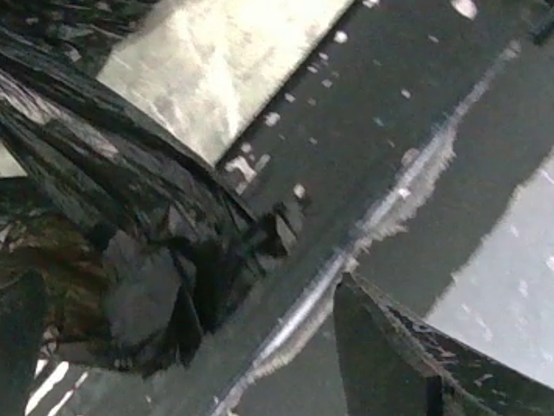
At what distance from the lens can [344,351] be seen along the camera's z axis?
0.138 metres

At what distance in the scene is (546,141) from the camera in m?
0.306

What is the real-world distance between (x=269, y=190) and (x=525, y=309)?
14.6 cm

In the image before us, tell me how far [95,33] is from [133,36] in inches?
0.65

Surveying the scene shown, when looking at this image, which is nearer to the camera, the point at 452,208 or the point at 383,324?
the point at 383,324

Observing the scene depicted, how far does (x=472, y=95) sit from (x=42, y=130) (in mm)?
201

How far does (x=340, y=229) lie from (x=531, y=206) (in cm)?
9.8

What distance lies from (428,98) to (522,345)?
13.1cm

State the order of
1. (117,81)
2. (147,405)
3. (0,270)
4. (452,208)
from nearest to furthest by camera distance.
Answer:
(0,270) → (117,81) → (147,405) → (452,208)

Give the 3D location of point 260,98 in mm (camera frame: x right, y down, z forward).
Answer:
(-6, -40, 246)

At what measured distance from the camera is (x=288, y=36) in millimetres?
246

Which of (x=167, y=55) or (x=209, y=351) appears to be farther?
(x=209, y=351)

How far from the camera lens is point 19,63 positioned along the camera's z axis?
131 millimetres

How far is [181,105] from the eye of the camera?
0.233 m

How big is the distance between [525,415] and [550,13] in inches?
10.03

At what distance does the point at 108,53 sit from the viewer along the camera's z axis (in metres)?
0.217

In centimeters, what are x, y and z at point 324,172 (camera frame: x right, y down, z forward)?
(1.8, -1.4, 26.2)

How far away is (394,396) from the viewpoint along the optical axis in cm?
10.1

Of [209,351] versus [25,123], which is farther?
[209,351]

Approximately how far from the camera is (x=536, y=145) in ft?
0.998

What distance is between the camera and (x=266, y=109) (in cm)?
24.7

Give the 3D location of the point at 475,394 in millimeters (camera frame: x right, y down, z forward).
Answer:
(23, 22, 83)

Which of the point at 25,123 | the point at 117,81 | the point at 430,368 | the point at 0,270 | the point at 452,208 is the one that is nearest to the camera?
the point at 430,368
